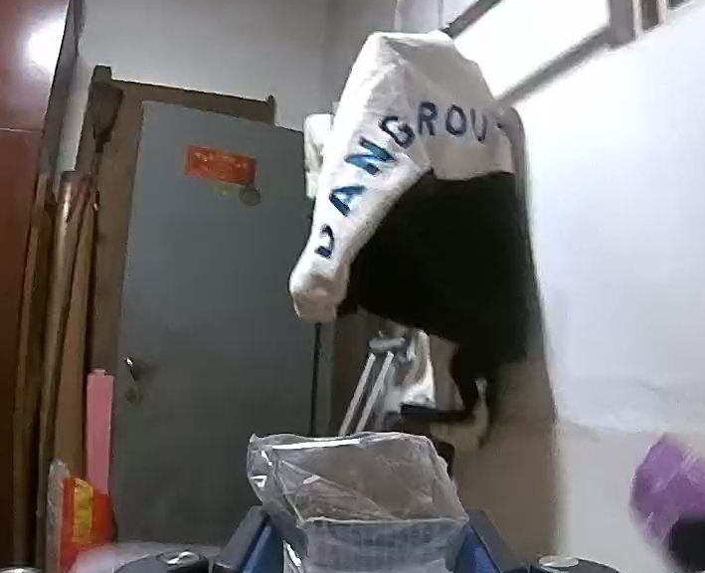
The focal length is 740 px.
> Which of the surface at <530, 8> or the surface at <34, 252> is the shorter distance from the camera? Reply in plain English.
Out of the surface at <530, 8> and the surface at <34, 252>, closest to the camera is the surface at <530, 8>.
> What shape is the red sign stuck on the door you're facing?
Rectangular
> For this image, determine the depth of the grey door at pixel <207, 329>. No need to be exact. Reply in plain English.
From where the picture was taken, the grey door at pixel <207, 329> is about 268 cm away.
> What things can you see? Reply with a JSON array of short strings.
["door", "door handle", "hanging garment", "clear plastic-wrapped item", "red sign", "wooden poles", "pink object", "red and yellow bag", "purple object", "wall", "gripper"]
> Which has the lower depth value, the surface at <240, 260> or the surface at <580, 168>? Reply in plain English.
Comparing the surface at <240, 260> and the surface at <580, 168>, the smaller distance from the camera belongs to the surface at <580, 168>.
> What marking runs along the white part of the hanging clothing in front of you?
Large blue capital letters
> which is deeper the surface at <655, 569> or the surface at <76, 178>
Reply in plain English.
Depth comparison of the surface at <655, 569> and the surface at <76, 178>: the farther is the surface at <76, 178>.
